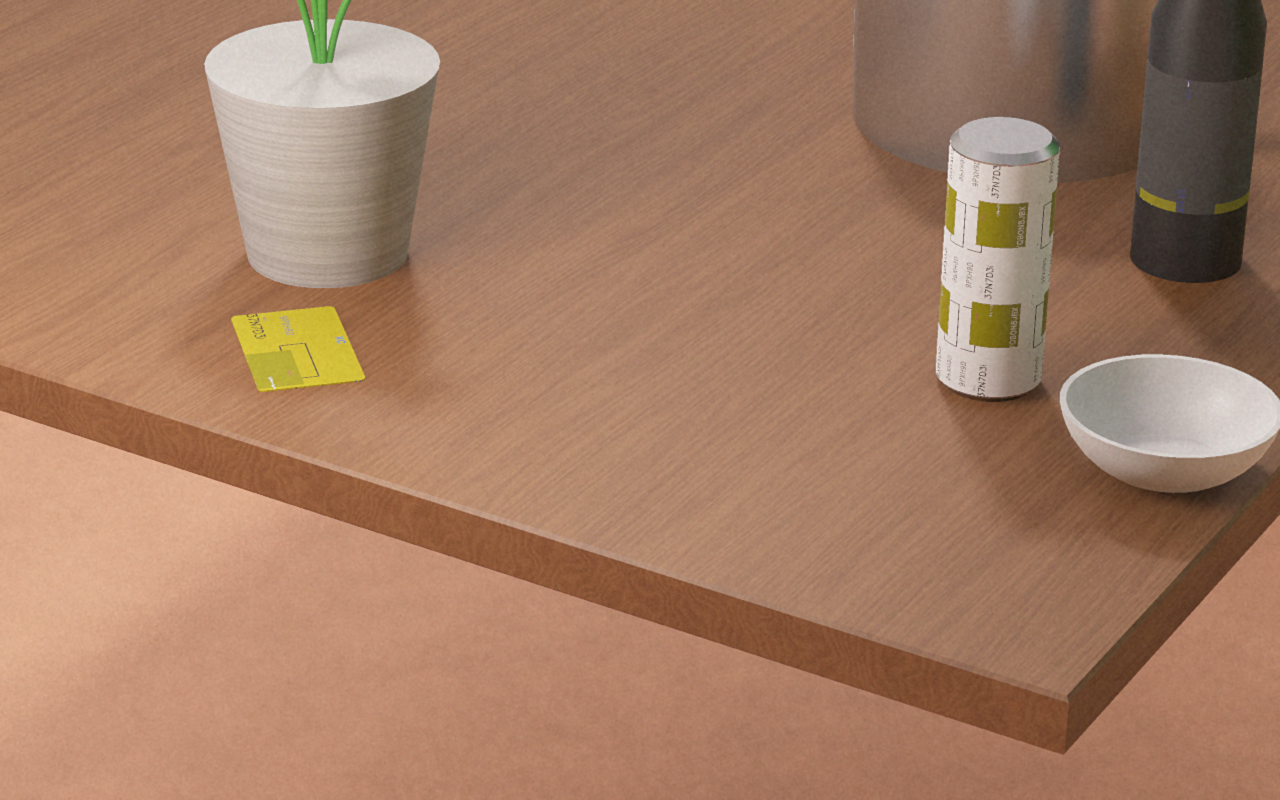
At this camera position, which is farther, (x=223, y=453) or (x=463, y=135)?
(x=463, y=135)

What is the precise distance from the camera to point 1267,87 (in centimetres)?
210.2

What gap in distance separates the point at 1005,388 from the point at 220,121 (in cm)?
43.0

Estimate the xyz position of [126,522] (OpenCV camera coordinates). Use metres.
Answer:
(-0.419, 0.100, 2.849)

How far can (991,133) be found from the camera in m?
1.692

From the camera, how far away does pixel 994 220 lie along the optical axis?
1683mm

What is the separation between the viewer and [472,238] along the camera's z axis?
1893mm

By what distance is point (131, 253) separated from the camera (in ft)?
6.133

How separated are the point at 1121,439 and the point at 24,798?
42.57 inches

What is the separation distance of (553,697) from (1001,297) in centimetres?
99.3

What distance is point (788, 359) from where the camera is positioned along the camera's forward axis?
177.1 cm

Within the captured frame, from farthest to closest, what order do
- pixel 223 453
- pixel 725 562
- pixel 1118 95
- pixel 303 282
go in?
1. pixel 1118 95
2. pixel 303 282
3. pixel 223 453
4. pixel 725 562

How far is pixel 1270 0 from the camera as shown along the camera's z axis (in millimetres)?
2232

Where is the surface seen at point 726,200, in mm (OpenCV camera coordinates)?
(48, -111, 1943)

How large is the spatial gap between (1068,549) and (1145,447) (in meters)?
0.104

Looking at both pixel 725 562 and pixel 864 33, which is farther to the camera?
pixel 864 33

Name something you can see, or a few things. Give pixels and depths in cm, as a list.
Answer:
- card [297, 349]: 177.0 cm

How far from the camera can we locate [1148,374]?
5.590 ft
